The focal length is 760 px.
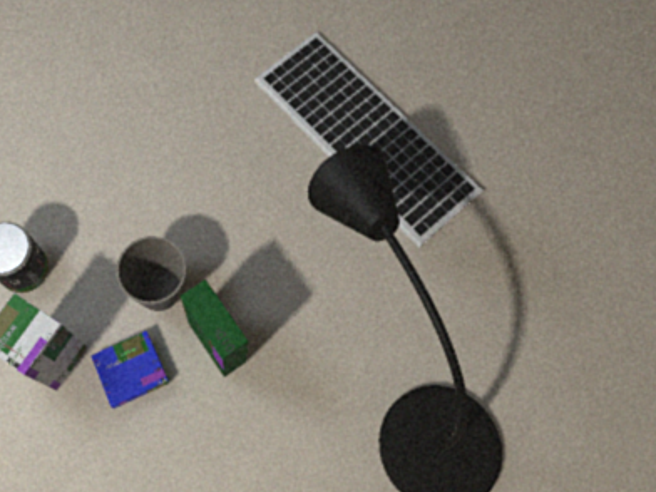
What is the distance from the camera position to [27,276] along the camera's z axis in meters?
0.982

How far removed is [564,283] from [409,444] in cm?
32.4

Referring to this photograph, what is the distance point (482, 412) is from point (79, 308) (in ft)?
1.846

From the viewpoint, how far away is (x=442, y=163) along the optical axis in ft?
3.780

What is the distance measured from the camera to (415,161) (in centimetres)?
114.8

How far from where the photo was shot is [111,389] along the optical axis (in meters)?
0.989

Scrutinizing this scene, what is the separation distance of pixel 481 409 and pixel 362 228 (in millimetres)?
333

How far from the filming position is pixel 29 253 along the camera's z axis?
37.33 inches

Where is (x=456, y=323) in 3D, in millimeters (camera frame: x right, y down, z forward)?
(173, 106, 1102)

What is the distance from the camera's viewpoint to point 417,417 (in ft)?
3.415

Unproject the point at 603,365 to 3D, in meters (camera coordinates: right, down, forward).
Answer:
(0.365, 0.159, 1.110)

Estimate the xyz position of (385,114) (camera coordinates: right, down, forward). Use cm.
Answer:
(8.5, -20.1, 116.8)

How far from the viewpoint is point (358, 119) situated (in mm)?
1157

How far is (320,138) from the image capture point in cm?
114.5

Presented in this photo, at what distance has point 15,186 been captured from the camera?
1.080 metres
